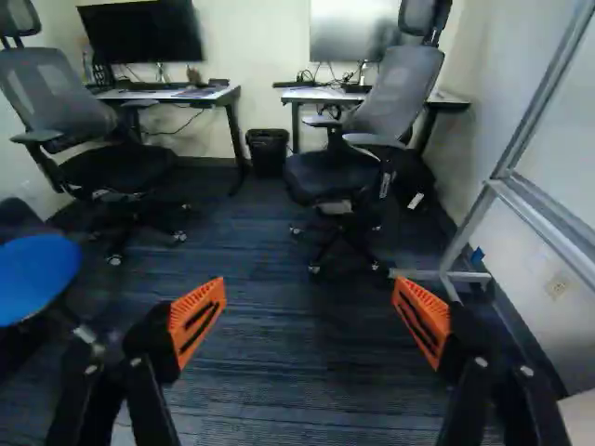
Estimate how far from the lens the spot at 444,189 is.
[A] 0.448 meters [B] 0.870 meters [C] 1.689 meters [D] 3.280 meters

[C]

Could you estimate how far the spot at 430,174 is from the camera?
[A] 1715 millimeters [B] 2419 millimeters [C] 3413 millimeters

[A]

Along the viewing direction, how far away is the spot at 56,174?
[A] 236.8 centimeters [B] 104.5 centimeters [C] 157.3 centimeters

[B]

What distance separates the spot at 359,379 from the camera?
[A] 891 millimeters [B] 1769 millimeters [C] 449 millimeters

[A]

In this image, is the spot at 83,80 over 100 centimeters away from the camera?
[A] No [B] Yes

[B]

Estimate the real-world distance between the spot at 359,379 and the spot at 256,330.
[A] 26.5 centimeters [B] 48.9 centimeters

[B]

